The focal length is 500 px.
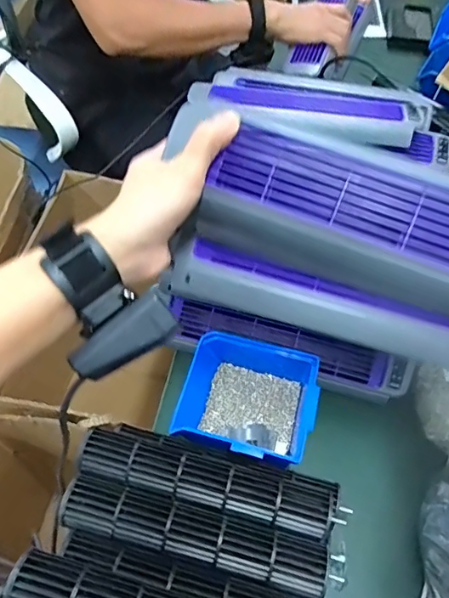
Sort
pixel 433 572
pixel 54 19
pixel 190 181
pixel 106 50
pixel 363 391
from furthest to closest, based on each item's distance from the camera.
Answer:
1. pixel 54 19
2. pixel 106 50
3. pixel 363 391
4. pixel 433 572
5. pixel 190 181

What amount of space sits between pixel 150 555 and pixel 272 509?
108 mm

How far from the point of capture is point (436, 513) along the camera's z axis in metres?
0.470

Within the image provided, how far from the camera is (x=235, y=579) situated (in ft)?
1.267

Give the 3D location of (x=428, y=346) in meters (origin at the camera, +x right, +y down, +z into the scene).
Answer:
(0.156, 0.036, 0.382)

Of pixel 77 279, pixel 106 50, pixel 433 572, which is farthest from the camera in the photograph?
pixel 106 50

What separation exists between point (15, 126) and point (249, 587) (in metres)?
1.489

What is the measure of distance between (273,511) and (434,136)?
1.659 feet

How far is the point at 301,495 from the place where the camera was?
17.01 inches

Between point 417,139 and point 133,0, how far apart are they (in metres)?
0.465

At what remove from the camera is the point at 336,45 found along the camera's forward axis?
2.637ft

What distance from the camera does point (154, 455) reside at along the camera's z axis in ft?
1.417

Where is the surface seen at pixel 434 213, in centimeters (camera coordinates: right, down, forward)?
(14.2, -5.7, 33.8)

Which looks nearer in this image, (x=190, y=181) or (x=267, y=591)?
(x=190, y=181)

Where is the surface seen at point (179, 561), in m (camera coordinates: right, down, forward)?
(-0.035, 0.208, 0.387)

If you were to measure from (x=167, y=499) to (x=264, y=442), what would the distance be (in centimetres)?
12.6

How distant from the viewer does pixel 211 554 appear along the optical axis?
0.393 m

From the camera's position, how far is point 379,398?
0.539m

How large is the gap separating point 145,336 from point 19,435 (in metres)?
0.518

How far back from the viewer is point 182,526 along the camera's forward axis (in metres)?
0.402

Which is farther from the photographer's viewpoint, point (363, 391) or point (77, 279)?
point (363, 391)

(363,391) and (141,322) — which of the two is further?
(363,391)

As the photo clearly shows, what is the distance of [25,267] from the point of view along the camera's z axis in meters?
0.288
